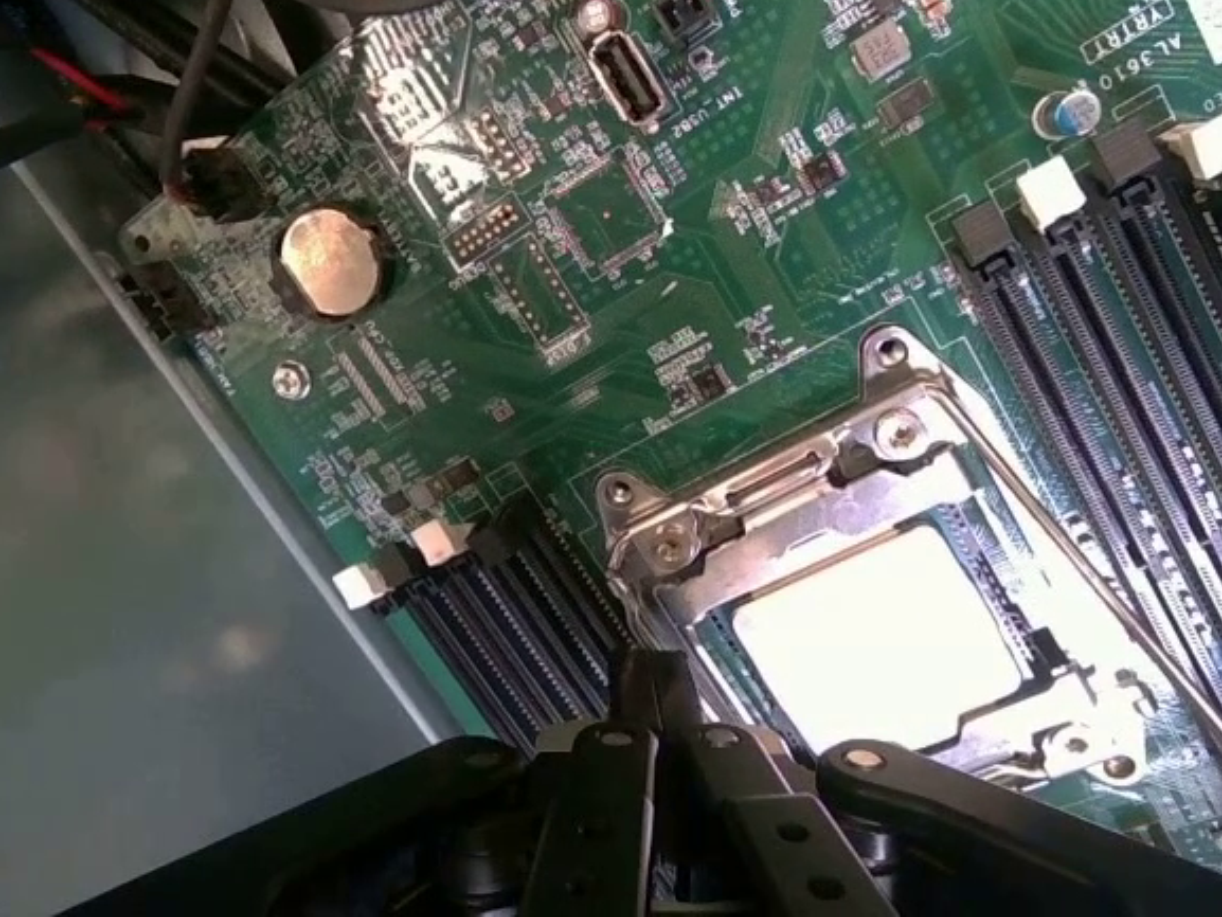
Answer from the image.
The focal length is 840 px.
breadth of the cpu	4.2 centimeters
direct distance the green motherboard at column 757, row 155–the coin battery at column 327, row 261	8.0 centimeters
